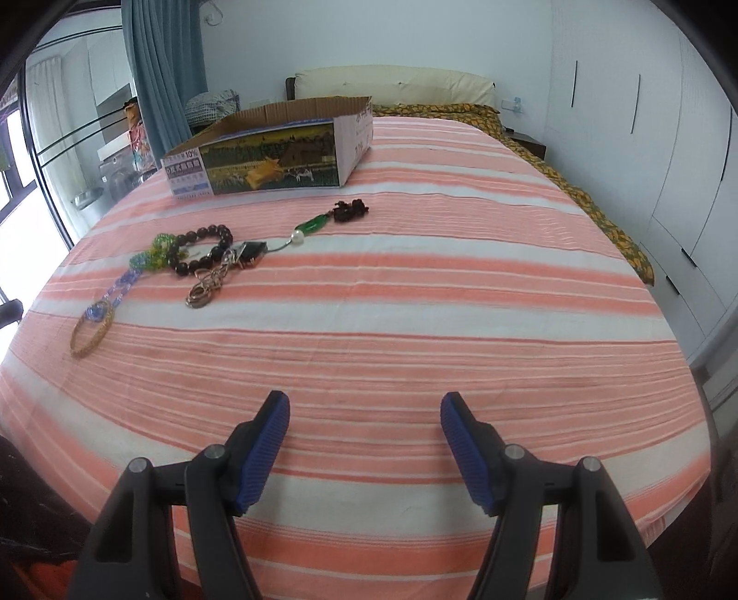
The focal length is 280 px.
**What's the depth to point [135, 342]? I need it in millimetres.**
167 millimetres.

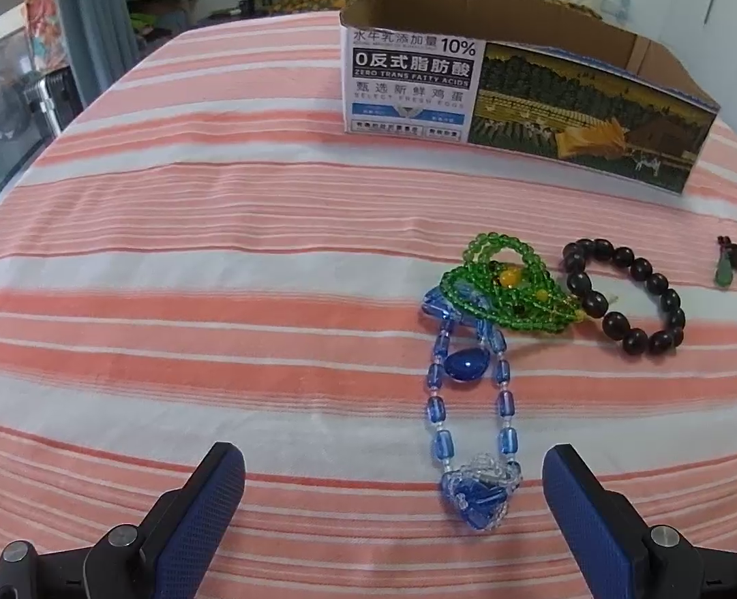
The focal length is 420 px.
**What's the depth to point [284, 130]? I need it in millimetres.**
286 millimetres.

